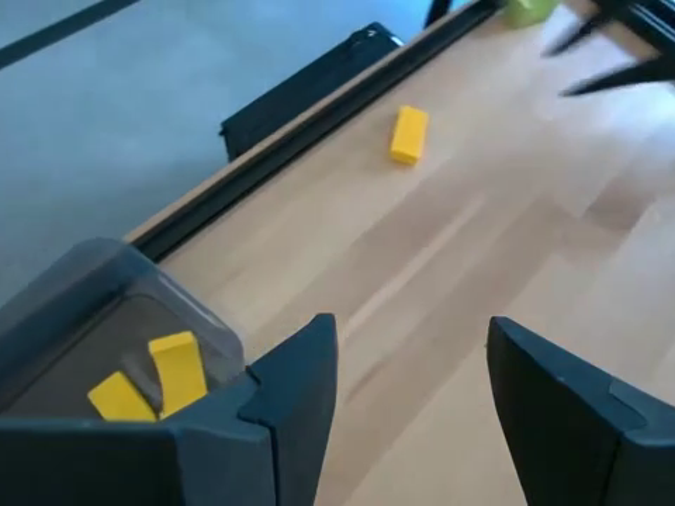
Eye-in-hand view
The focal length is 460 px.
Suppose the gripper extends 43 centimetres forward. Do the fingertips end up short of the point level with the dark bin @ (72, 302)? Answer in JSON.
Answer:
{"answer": false}
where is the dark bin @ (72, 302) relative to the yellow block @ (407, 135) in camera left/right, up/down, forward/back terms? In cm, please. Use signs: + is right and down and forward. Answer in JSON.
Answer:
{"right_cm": -25.7, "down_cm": 15.7, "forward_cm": -12.7}
